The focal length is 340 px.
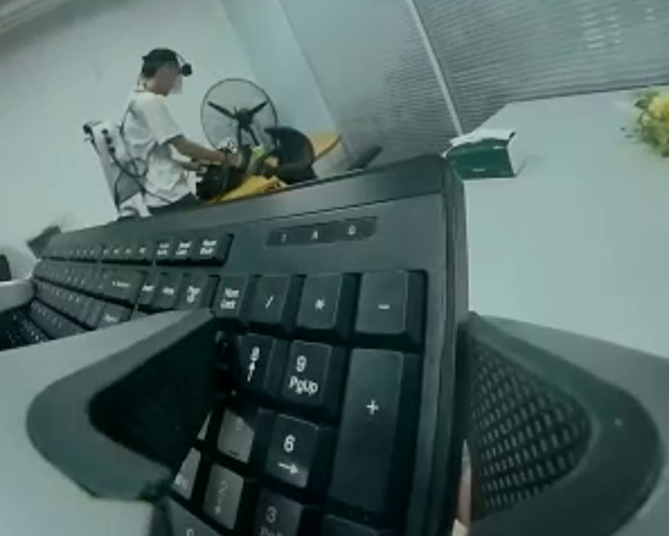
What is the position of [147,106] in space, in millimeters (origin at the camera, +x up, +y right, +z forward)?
(672, -857, 1287)

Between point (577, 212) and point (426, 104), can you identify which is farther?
point (426, 104)

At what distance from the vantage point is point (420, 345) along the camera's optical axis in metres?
0.080

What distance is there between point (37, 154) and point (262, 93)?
197.9 cm

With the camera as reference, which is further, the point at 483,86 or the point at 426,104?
the point at 426,104

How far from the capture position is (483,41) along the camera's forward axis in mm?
916

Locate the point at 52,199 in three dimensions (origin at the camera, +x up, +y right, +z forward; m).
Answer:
(0.392, -2.294, 2.290)

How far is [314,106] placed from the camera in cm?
212.2

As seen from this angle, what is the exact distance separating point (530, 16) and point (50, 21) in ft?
11.201

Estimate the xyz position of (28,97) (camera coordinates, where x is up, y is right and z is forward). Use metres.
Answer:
(1.165, -2.546, 1.962)

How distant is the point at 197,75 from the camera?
242.0cm

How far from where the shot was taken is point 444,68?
3.696 ft

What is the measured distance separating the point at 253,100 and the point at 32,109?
189.7 cm

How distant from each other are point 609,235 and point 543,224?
103mm

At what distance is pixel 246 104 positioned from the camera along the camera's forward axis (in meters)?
2.485

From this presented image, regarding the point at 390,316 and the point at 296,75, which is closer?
the point at 390,316

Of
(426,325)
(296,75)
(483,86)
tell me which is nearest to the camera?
(426,325)

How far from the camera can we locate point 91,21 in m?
1.936

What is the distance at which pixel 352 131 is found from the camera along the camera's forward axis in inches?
77.04

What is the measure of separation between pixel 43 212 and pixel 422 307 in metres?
3.262

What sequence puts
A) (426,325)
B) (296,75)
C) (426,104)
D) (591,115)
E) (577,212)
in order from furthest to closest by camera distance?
1. (296,75)
2. (426,104)
3. (591,115)
4. (577,212)
5. (426,325)

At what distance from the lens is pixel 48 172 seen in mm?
2216

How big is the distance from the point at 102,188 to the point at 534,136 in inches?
116.45
